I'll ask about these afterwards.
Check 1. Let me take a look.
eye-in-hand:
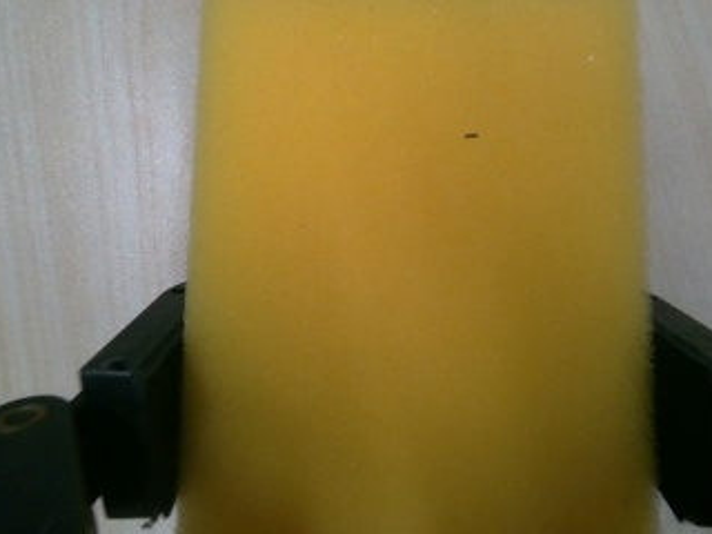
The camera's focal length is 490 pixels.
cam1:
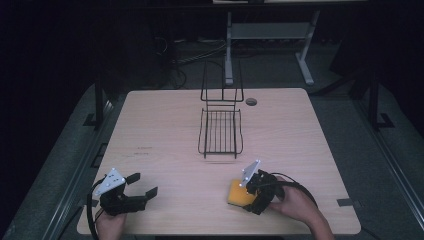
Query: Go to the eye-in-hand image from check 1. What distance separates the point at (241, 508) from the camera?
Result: 6.3 cm
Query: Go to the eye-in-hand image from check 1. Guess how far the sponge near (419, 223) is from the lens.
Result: 6.1 cm
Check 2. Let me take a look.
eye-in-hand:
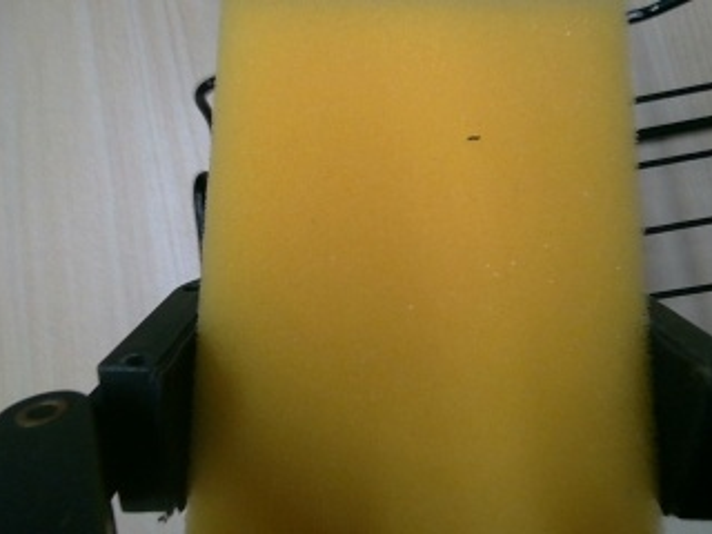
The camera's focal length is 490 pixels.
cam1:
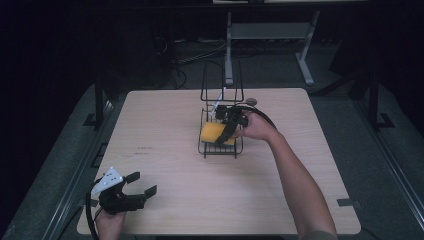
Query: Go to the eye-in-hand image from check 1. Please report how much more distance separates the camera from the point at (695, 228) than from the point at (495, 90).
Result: 4.3 cm
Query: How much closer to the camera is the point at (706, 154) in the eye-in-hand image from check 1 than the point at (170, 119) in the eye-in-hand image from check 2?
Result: 7.6 cm
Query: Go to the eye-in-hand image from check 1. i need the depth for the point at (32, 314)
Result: 10.7 cm
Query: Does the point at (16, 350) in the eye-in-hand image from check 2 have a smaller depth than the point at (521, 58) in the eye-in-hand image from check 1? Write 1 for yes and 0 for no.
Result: 0
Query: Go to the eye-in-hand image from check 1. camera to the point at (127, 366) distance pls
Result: 6.2 cm
